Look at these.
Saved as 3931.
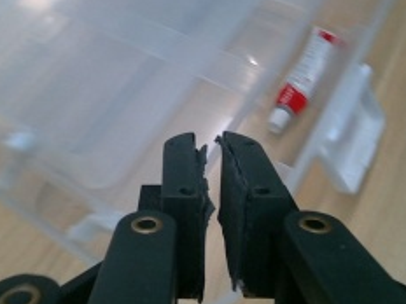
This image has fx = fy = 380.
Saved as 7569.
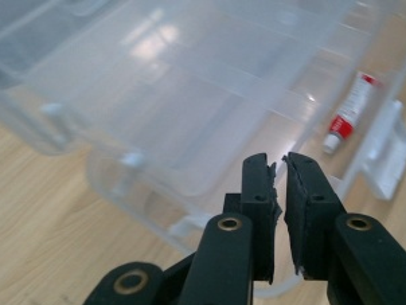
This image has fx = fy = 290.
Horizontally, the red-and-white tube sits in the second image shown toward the right.
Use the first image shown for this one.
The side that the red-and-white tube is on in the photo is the right.
